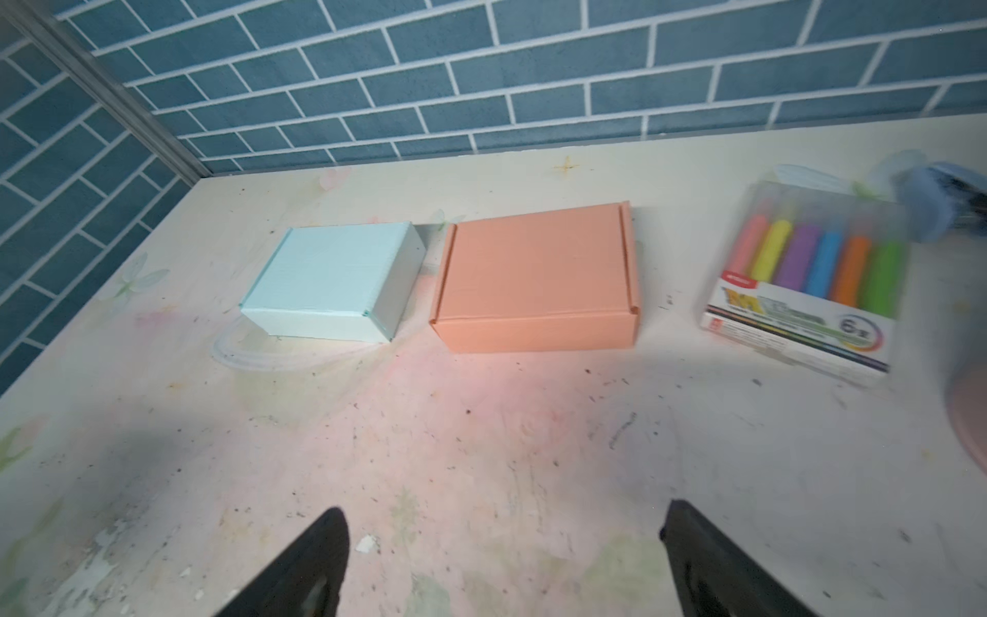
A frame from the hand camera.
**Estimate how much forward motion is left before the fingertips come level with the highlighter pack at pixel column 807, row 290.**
15.4 cm ahead.

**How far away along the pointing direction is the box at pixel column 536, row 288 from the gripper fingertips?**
The box at pixel column 536, row 288: 18.3 cm.

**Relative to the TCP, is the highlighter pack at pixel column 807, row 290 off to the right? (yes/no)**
Yes

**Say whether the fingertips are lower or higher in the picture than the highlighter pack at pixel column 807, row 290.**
In the picture, the fingertips appear lower than the highlighter pack at pixel column 807, row 290.

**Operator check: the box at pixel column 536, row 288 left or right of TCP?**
Right, I think.

